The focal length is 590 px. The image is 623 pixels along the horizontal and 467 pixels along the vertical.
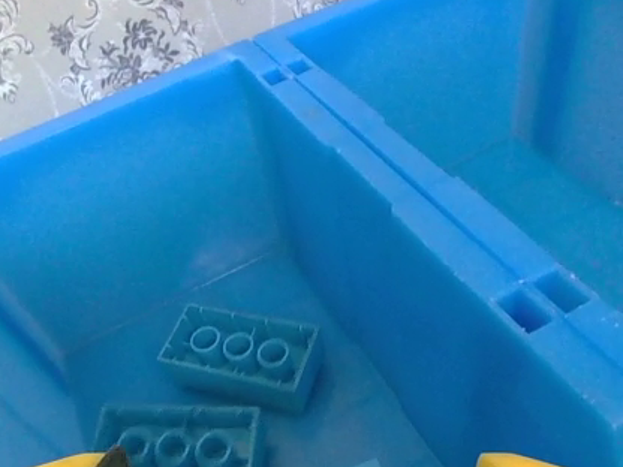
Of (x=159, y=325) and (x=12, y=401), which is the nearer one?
(x=12, y=401)

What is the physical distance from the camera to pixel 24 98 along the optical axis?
25.8 centimetres

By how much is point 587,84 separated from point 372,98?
102 mm

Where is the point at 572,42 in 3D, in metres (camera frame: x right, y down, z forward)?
(0.122, -0.089, 0.284)

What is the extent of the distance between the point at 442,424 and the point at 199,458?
0.09 m

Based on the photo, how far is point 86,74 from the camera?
0.27 m

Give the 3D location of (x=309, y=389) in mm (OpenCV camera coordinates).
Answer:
(-1, 65, 242)

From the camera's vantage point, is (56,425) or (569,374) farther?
(56,425)

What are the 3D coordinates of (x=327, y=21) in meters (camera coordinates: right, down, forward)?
(0.006, -0.089, 0.251)

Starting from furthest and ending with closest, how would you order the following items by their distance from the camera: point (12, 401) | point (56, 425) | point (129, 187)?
point (129, 187) > point (56, 425) > point (12, 401)

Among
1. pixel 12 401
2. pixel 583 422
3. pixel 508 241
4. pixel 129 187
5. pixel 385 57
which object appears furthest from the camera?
pixel 385 57

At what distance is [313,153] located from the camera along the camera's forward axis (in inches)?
8.04

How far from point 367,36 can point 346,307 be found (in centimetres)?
11.9

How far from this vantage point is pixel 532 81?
316 millimetres

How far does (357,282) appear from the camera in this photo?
0.22 meters

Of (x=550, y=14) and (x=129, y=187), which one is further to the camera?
(x=550, y=14)

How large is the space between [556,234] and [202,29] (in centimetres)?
19.8

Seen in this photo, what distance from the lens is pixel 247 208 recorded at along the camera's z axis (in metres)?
0.28

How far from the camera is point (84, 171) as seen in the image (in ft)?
0.78

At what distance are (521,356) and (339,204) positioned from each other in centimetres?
8.8

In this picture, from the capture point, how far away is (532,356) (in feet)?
0.42

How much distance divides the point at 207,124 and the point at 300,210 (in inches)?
2.11

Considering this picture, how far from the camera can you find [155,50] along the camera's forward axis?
278mm
